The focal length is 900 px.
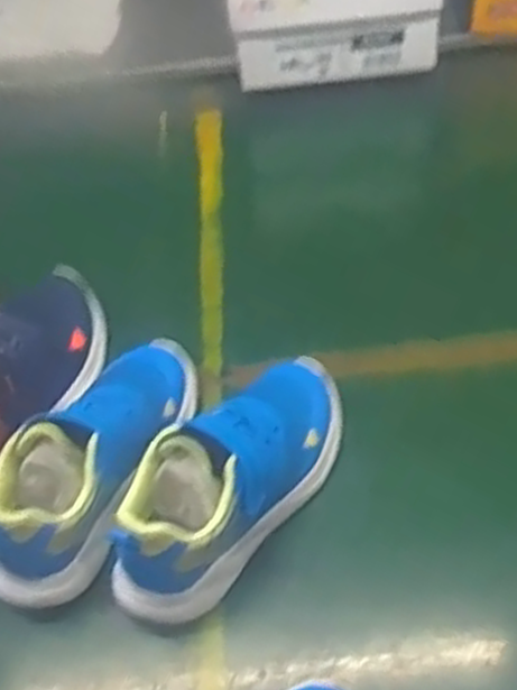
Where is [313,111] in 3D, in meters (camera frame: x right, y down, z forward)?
(0.060, -0.242, 0.993)

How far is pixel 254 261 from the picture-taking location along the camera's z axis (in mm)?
1028

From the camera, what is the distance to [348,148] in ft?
3.334

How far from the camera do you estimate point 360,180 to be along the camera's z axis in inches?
40.53

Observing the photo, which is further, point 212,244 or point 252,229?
point 252,229

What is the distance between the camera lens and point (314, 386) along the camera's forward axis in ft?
2.220

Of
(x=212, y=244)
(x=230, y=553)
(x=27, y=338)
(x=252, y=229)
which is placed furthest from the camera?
(x=252, y=229)

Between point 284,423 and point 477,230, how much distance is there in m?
0.508

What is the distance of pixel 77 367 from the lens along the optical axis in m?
0.712

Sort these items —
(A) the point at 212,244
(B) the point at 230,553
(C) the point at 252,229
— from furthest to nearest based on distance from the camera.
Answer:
1. (C) the point at 252,229
2. (A) the point at 212,244
3. (B) the point at 230,553

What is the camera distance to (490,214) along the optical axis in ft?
3.432

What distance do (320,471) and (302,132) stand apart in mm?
469

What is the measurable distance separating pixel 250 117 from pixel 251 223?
0.360ft

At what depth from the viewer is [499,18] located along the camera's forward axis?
0.937m

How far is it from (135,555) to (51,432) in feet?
0.337

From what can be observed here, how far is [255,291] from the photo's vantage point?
103.8cm

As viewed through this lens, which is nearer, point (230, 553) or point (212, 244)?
point (230, 553)

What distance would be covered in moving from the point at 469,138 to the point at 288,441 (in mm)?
532

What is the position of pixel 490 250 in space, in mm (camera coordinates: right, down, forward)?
(271, -106, 1054)

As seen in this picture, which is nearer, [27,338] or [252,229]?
[27,338]

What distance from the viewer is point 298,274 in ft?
3.440

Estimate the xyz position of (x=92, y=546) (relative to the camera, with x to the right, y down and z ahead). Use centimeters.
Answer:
(-11.5, 14.0, 61.4)

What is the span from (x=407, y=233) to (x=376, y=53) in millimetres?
219
